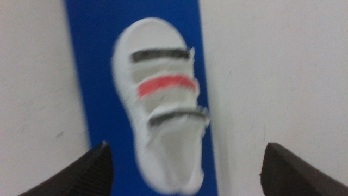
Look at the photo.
How much should the end effector move right or left, up or down, and forward or back to get to the shoe at pixel [163, 120]? (Unit: centimeters)
left: 1.3, up: 0.2 and forward: 4.8
